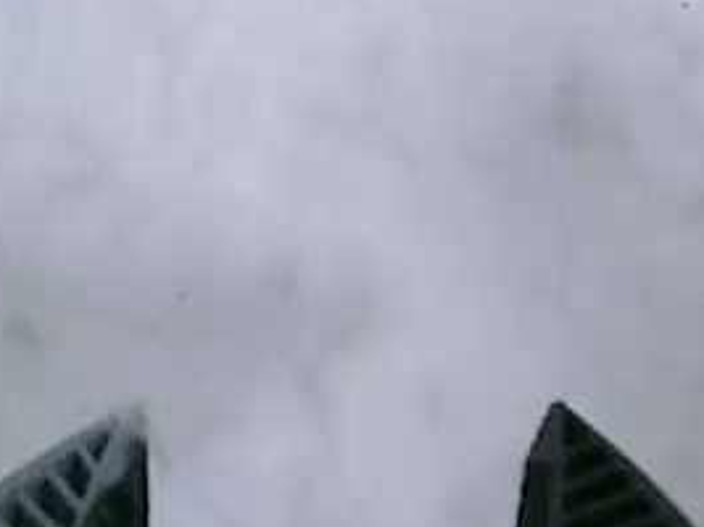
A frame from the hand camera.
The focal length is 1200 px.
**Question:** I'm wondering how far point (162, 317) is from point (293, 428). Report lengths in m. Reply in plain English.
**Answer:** Around 0.022 metres, point to point.

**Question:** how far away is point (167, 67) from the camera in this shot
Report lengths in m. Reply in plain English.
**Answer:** The camera is 0.157 metres from point (167, 67).

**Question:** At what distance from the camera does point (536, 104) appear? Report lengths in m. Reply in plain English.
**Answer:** That's 0.160 metres.

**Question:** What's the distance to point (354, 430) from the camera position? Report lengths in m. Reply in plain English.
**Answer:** 0.158 metres.

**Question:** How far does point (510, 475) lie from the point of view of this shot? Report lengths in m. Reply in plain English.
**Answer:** Somewhere near 0.159 metres.

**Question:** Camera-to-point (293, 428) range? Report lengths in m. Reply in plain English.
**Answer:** It's 0.157 metres away.

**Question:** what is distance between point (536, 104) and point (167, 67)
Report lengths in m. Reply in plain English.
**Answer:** I get 0.048 metres.

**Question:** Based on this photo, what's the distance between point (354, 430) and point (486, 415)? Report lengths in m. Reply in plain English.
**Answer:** ~0.017 metres

